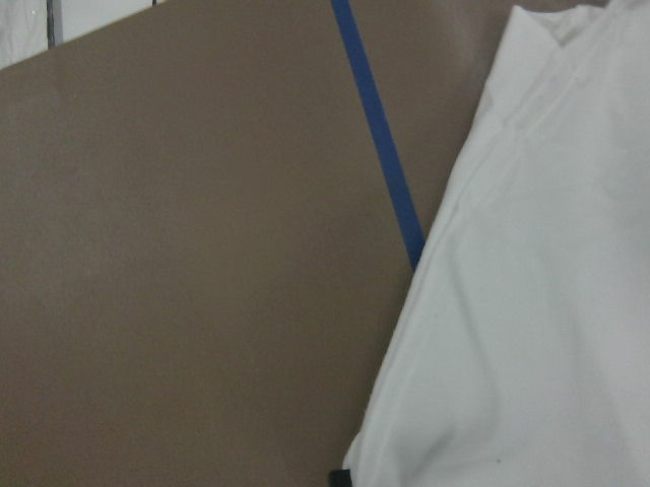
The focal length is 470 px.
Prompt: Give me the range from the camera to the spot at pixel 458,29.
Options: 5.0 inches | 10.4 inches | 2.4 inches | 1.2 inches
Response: 10.4 inches

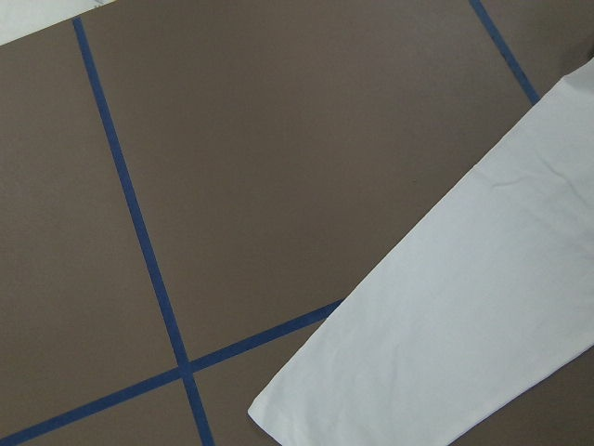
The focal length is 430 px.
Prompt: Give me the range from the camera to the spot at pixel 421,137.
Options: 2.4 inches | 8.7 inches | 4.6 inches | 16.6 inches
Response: 16.6 inches

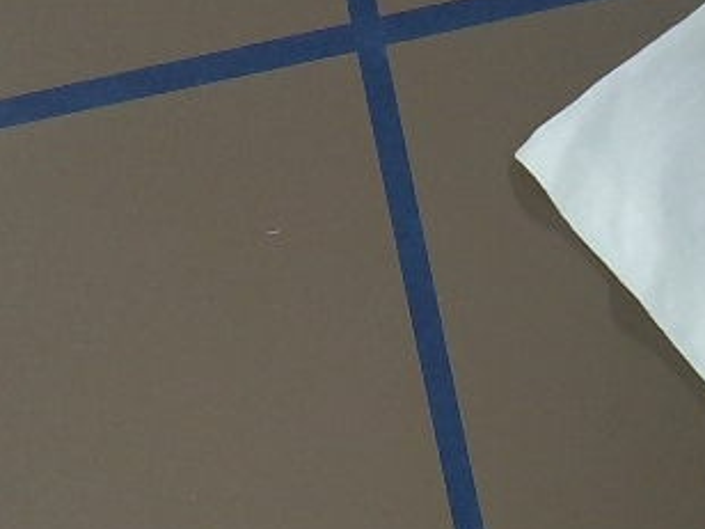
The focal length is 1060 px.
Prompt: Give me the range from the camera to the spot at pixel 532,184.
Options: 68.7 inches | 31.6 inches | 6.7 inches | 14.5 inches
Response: 14.5 inches

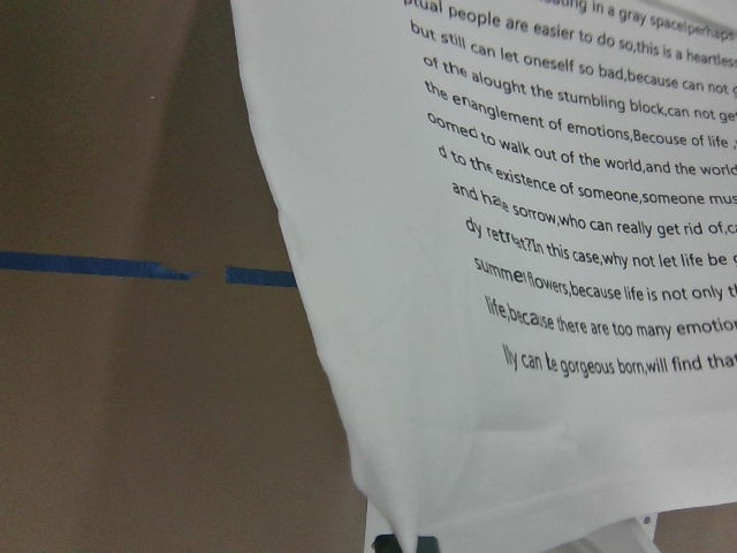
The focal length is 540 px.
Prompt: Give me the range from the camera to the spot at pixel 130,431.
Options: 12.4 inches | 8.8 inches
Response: 12.4 inches

